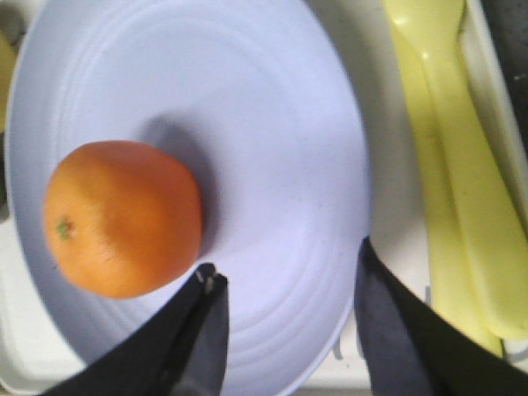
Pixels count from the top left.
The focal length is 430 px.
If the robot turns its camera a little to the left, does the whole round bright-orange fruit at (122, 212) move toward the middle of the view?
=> yes
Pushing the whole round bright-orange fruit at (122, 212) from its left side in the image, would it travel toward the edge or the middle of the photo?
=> the middle
